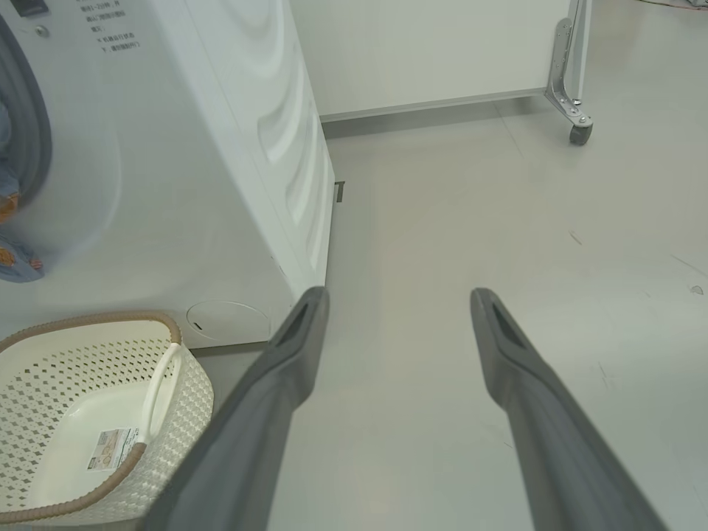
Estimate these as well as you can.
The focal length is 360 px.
How far off is the machine near (209,184) from whoever took this picture?
33 cm
How far off is the spot at pixel (0,210) from whoever took this picture?
36 cm
How far off is the basket near (25,377) from whoever took this picture?
49 cm
How far off is the caster near (580,134) from whoever took this picture?
77 cm
How far off is the spot at pixel (574,370) from whoever took this picture?
45 cm
How far off is the spot at pixel (539,62) from whoever took this picture?
81 cm
Need to know the nearer one: the spot at pixel (54,223) or the spot at pixel (451,265).
the spot at pixel (54,223)
